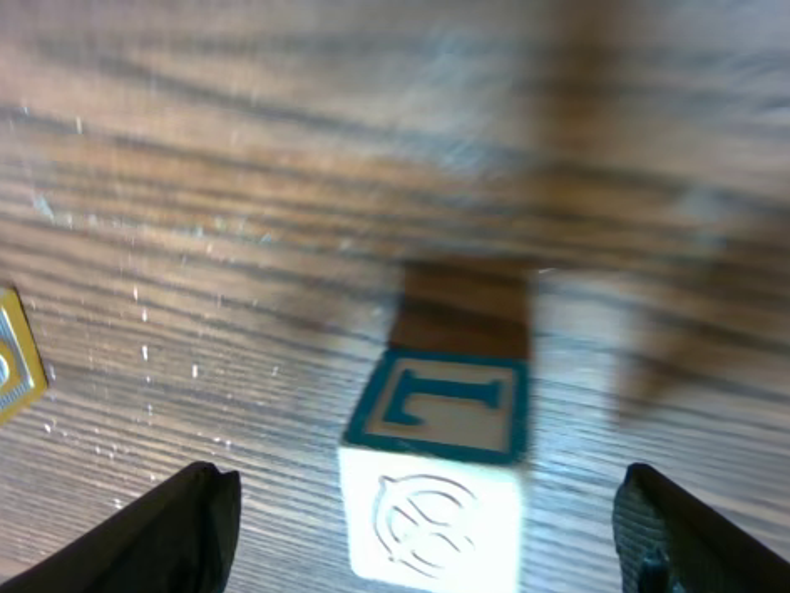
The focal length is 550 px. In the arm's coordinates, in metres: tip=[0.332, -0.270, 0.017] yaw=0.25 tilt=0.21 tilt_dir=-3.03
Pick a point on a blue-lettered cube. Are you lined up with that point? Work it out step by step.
Blue-lettered cube: pixel (432, 451)
Spot straight below the gripper: (401, 495)
Gap right in the image ≈ 0.006 m
Gap up in the image ≈ 0.016 m
Image right, in the arm's axes = (cos(yaw), sin(yaw)) = (cos(0.25), sin(0.25)) = (0.969, 0.247)
Image up, in the arm's axes = (-sin(yaw), cos(yaw)) = (-0.247, 0.969)
Move = gap right × image right + gap up × image up = 0.006 × (0.969, 0.247) + 0.016 × (-0.247, 0.969) = (0.002, 0.017) m
Goal = tip + move = (0.332, -0.270) + (0.002, 0.017) = (0.334, -0.253) m
Distance to move = √(0.002² + 0.017²) = 0.017 m
Lined up (within 0.02 m)? 0.017 < 0.02, so yes
